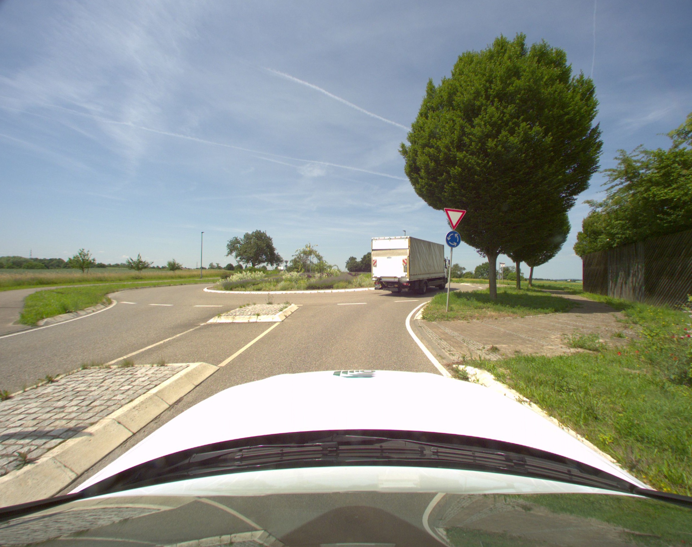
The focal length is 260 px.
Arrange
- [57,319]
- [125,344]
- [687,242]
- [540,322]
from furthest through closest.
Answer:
1. [687,242]
2. [57,319]
3. [540,322]
4. [125,344]

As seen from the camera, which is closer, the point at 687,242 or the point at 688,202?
the point at 688,202

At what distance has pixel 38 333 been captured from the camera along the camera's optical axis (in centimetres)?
690

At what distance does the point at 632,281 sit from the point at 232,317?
727 inches

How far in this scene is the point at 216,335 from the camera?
638 cm

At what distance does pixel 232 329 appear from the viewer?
23.4 feet

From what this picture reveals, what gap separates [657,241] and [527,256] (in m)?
6.68

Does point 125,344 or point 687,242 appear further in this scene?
point 687,242

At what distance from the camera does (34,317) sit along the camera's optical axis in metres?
8.24

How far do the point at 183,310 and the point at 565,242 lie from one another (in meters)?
29.2

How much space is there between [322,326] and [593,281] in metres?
20.6

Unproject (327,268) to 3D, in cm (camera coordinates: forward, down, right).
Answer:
(2879, -34, -260)

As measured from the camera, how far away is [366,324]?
7569 mm

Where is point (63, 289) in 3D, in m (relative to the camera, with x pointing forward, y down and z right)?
(19.70, 1.32, -21.88)

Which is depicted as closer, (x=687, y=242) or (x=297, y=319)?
(x=297, y=319)

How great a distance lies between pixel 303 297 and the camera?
16.0 m

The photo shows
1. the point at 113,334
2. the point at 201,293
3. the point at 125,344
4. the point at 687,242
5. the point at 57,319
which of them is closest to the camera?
the point at 125,344

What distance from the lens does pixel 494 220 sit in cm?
962

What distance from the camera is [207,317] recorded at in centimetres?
898

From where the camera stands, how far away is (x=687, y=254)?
370 inches

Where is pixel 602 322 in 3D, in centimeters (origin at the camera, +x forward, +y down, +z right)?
(767, 148, 744)

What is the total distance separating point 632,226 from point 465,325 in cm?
1179

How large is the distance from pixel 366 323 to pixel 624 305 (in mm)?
11947
